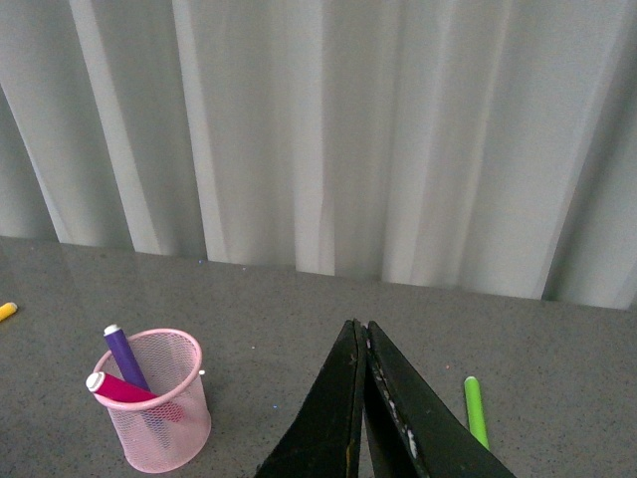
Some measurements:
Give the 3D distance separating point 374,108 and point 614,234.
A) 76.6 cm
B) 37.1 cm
B) 37.1 cm
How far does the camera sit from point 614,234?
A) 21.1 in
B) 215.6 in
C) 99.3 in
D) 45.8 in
A) 21.1 in
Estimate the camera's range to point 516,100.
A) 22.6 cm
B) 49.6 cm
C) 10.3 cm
B) 49.6 cm
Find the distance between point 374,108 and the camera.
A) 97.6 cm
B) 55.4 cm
B) 55.4 cm
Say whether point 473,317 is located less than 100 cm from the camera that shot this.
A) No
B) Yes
B) Yes
